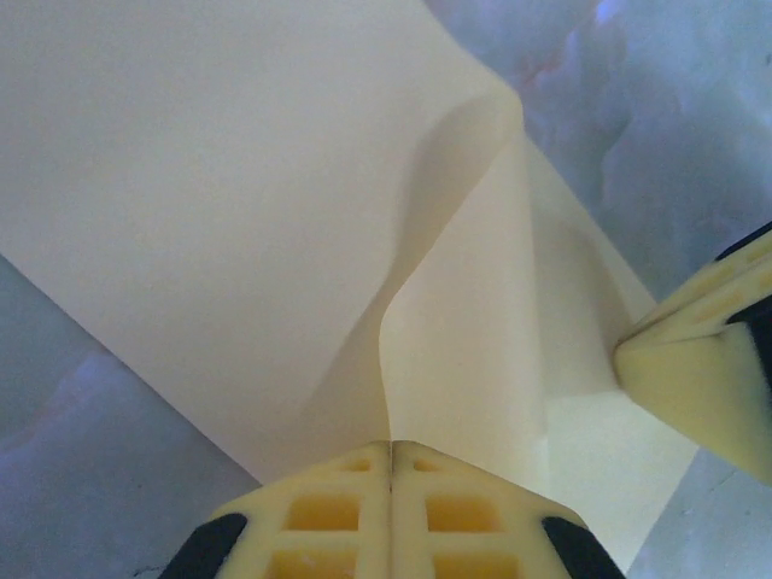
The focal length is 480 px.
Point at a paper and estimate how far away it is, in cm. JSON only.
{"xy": [272, 198], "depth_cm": 9.4}
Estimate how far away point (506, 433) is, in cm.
10.9
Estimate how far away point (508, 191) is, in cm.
11.4
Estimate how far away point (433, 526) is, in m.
0.07
